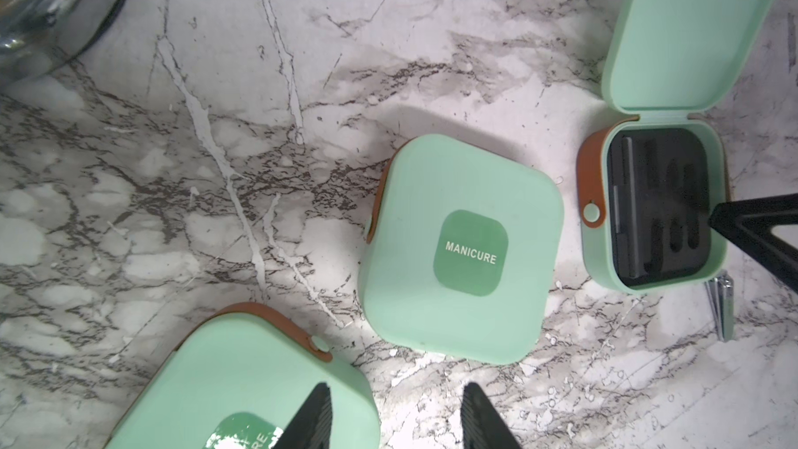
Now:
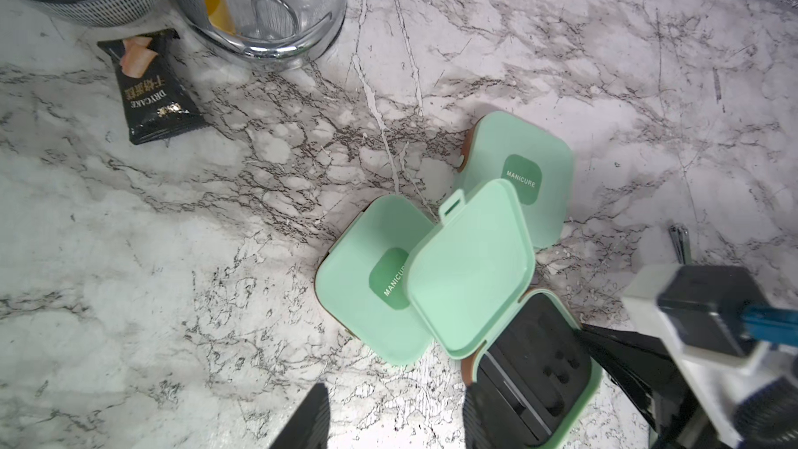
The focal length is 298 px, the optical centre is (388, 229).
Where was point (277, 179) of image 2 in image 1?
[24, 294]
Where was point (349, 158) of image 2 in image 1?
[166, 236]
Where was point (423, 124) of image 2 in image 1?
[305, 158]
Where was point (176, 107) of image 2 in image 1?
out of view
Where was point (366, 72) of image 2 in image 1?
[189, 72]
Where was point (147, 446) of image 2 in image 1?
out of view
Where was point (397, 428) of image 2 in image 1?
out of view
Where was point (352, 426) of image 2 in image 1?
out of view
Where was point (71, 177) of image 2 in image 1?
out of view
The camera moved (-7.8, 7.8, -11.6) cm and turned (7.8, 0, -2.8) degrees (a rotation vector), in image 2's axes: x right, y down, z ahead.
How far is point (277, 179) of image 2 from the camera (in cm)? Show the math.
Same point in image 1: (24, 294)
Lens distortion: small
Corrected for the turn = (24, 294) rotated by (-7.8, 0, 2.8) degrees = (7, 319)
Disparity in x = 7 - 277 = -270 px
Pixels from centre = 7 - 388 = -381 px
Depth = (focal length * move right - pixels from centre * move ahead) / disparity = (298 * (-7.8) - (-381) * (-11.6)) / (-270) = (-2324.4 - 4419.6) / (-270) = -6744 / (-270) = 25.0 cm
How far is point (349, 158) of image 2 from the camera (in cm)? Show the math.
Same point in image 1: (166, 236)
Lens distortion: small
Corrected for the turn = (166, 236) rotated by (-7.8, 0, 2.8) degrees = (163, 266)
Disparity in x = 163 - 349 = -186 px
Pixels from centre = 163 - 388 = -225 px
Depth = (focal length * move right - pixels from centre * move ahead) / disparity = (298 * (-7.8) - (-225) * (-11.6)) / (-186) = (-2324.4 - 2610) / (-186) = -4934.4 / (-186) = 26.5 cm
